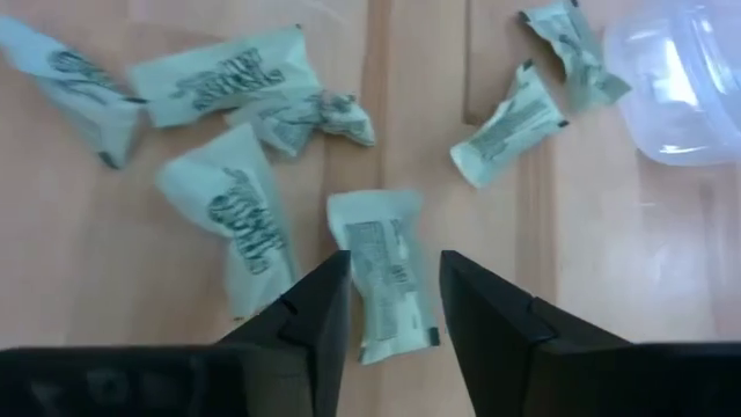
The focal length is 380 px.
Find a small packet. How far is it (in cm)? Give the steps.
Position in the image: (374, 216)
Edge pixels: (372, 190), (395, 353)
Size in the image = √((395 − 372)² + (353 − 190)²) = 165 px
True size ≈ 5.9 cm
Depth = focal length × true size ÷ size in the image = 380 × 5.9 ÷ 165 = 13.6 cm
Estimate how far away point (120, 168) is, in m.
0.128
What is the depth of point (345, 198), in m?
0.141
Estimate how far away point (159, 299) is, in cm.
12.4
